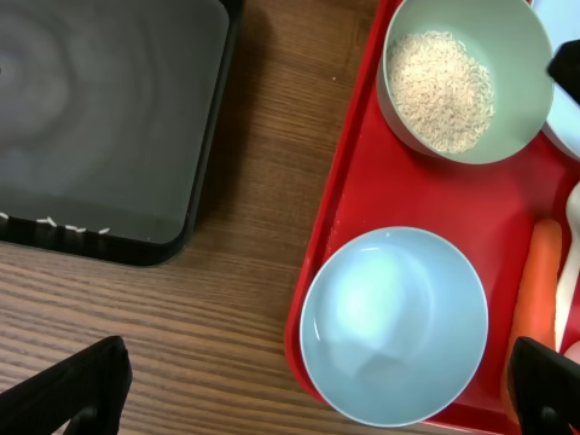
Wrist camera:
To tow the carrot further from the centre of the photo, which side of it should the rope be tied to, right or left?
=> right
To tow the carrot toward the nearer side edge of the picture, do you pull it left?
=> no
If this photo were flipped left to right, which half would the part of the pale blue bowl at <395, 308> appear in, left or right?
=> left
